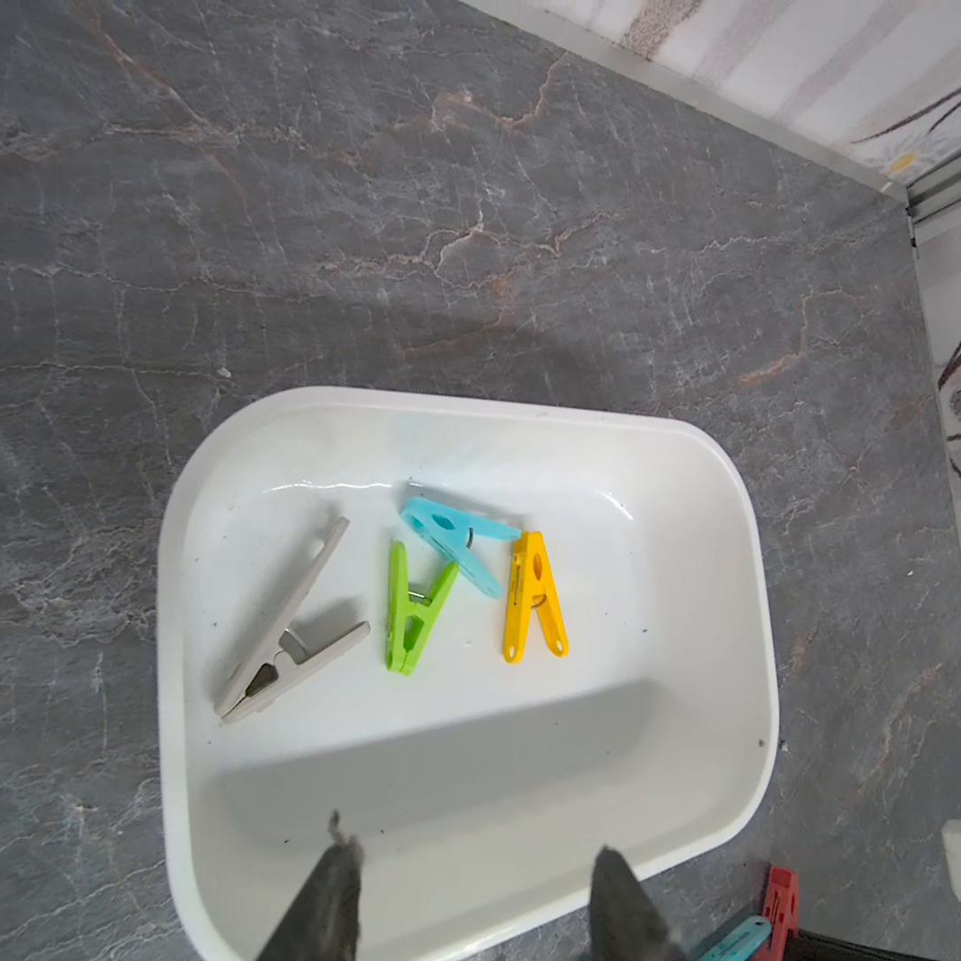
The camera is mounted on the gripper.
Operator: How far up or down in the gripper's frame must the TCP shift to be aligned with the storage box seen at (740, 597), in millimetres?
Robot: 57 mm down.
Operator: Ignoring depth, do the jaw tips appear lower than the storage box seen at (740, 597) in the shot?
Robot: Yes.
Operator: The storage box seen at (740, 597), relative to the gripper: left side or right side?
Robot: Right.
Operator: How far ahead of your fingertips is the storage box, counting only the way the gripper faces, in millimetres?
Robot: About 164 mm.
